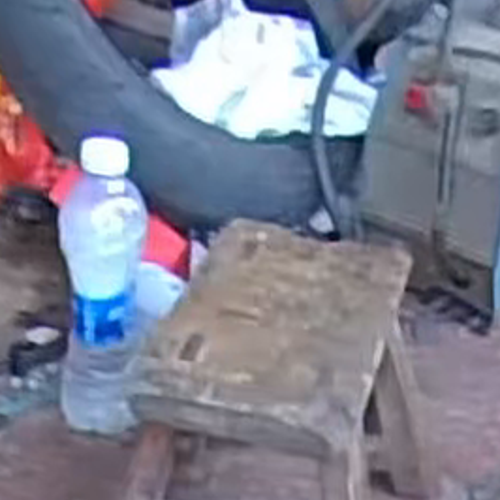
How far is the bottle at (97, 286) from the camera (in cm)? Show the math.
Edge pixels: (101, 137), (101, 435)
Actual size ≈ 22.5 cm
Size in the image = 435 − 137 = 298 px
Focal length ≈ 1430 px
Distance = focal length × actual size / size in the image = 1430 × 22.5 / 298 = 108.0 cm
